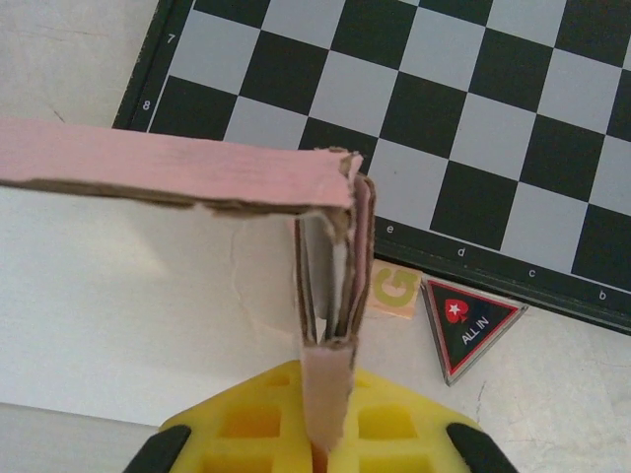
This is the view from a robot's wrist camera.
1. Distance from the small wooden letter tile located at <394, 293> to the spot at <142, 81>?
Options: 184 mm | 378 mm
184 mm
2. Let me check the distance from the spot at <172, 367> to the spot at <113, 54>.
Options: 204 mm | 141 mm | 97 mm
204 mm
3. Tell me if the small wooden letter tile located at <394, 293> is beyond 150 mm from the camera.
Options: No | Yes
Yes
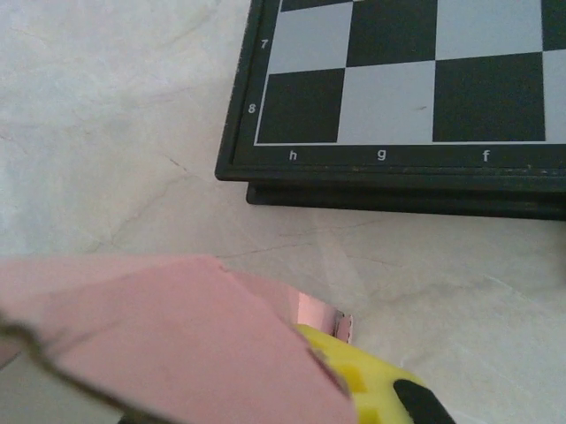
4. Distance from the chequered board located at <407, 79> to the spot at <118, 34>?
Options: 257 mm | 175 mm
257 mm
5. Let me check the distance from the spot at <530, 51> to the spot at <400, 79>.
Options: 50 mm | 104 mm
50 mm
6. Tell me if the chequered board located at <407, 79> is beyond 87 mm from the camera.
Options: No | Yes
Yes
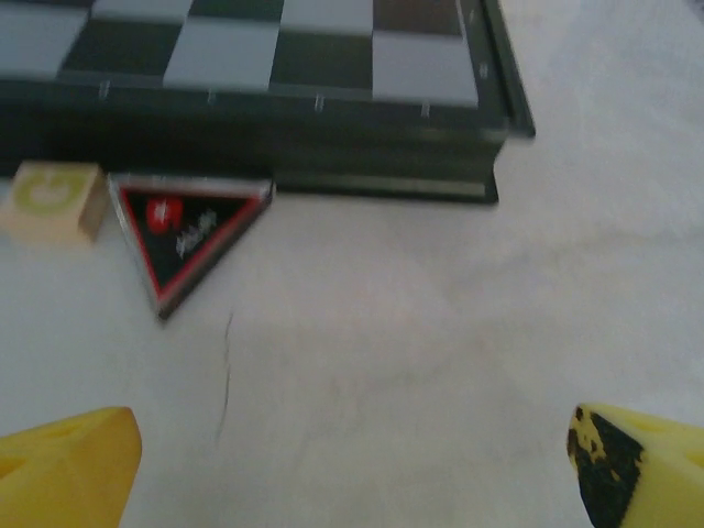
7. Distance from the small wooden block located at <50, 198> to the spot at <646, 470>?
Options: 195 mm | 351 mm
195 mm
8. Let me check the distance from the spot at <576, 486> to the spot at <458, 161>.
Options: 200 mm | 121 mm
121 mm
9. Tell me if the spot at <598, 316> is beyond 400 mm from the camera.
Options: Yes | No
No
